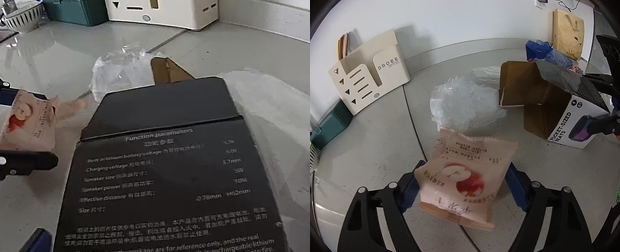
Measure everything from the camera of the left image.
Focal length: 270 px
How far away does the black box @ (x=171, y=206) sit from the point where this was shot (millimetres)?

82

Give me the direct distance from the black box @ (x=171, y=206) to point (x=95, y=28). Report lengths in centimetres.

48.9

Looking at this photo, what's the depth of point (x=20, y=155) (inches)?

7.3

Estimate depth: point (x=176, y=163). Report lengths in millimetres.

96

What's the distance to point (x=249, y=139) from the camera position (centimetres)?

9.9

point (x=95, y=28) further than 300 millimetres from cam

yes

